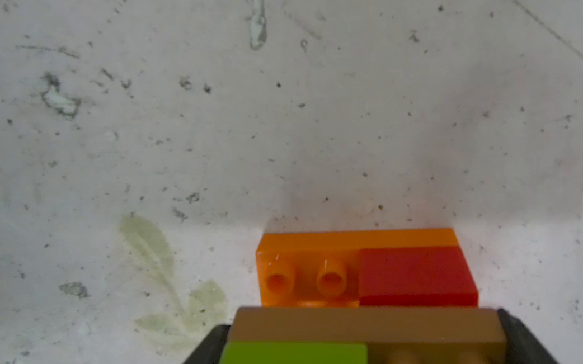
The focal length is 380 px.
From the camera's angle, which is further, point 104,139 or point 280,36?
point 104,139

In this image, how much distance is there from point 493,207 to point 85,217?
0.134 meters

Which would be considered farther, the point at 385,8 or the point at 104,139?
the point at 104,139

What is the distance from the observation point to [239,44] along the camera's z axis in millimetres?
109

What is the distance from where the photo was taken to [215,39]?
0.358ft

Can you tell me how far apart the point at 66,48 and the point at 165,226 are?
5.8 cm

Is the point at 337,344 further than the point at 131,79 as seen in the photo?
No

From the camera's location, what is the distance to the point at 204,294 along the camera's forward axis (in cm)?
14.6

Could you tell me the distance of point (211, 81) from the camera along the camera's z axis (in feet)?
0.376

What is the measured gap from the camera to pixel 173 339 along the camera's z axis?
156 millimetres

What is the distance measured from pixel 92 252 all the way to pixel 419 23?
0.128m

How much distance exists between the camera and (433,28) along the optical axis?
0.318ft

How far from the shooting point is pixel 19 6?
0.115 metres

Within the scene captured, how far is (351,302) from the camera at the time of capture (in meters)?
0.120

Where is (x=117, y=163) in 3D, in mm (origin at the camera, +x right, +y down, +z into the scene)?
(-53, -7, 130)

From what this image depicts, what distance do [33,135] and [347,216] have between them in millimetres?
100

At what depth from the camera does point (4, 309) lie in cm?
16.1

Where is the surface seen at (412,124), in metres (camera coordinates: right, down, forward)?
(0.037, -0.016, 0.109)

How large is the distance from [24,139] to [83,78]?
2.8 centimetres

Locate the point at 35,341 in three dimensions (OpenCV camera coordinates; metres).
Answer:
(-0.090, 0.052, 0.165)

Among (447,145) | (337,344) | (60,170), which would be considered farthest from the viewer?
(60,170)

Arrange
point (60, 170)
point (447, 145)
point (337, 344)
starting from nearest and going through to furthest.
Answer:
point (337, 344) < point (447, 145) < point (60, 170)

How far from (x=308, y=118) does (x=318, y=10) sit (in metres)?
0.030
